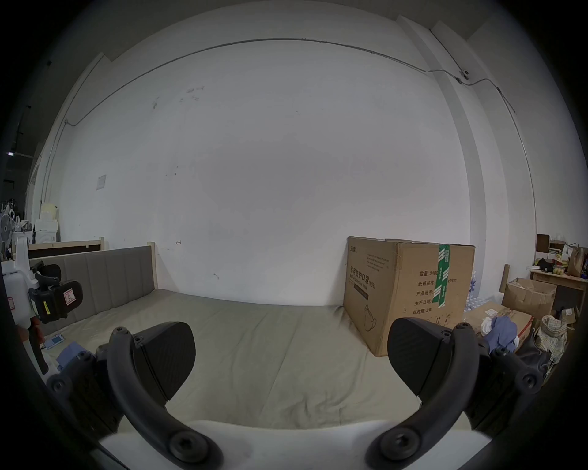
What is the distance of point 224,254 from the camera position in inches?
45.33

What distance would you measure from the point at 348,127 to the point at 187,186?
1.316 m

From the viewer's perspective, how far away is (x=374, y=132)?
114.3 cm

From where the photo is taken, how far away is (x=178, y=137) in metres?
1.117

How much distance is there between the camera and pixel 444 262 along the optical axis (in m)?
0.553

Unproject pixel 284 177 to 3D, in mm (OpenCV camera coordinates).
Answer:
(-68, -398, 1147)

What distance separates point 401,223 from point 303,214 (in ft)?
2.497

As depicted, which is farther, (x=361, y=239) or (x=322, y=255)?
(x=322, y=255)

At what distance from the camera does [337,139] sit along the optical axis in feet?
3.751

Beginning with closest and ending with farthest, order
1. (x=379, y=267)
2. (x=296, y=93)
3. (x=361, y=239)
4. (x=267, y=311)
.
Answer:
(x=379, y=267) → (x=361, y=239) → (x=267, y=311) → (x=296, y=93)

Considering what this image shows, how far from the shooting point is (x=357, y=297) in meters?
0.905

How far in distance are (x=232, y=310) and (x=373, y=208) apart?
46.25 inches

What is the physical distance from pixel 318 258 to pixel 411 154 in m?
1.177

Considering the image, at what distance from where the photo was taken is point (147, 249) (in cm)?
104.1

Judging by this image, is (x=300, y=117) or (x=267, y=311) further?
(x=300, y=117)

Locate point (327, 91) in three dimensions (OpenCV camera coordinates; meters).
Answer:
(0.282, -1.218, 1.131)

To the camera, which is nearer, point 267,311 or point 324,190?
point 267,311

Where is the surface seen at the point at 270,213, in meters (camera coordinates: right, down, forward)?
(-0.159, -0.150, 1.152)

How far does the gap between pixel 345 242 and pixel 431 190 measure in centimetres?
93.3

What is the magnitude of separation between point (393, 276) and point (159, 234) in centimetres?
157.1

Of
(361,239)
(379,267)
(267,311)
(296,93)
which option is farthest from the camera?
(296,93)

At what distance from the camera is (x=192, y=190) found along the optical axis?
3.723ft

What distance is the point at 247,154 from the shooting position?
1138mm
